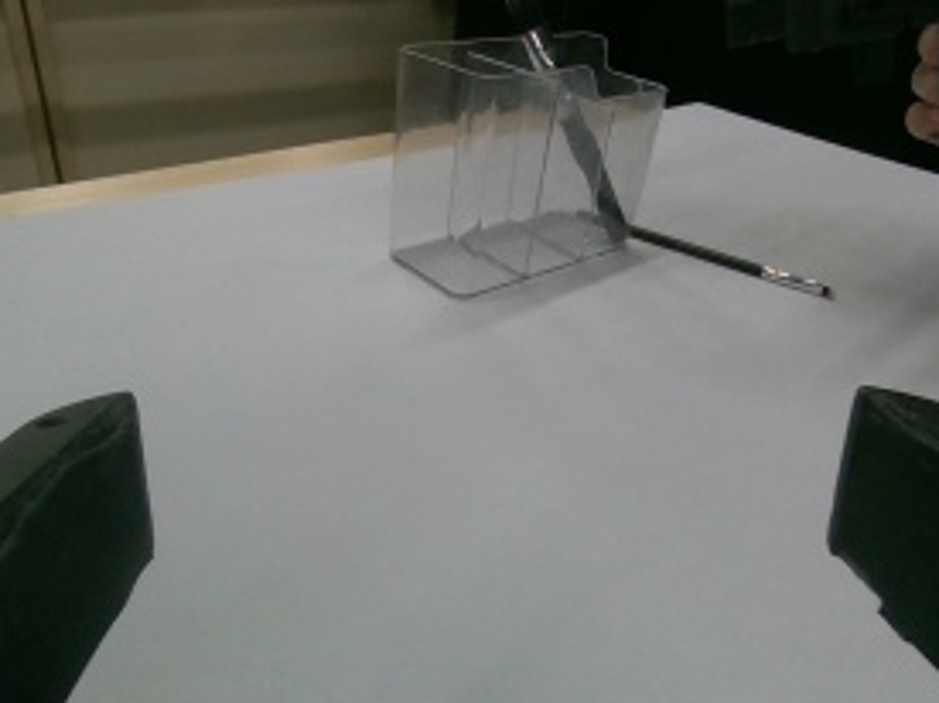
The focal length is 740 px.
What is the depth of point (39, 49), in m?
1.276
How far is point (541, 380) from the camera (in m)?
0.292
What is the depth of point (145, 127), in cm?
145.2
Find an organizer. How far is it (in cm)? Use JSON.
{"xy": [524, 141], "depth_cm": 31.4}
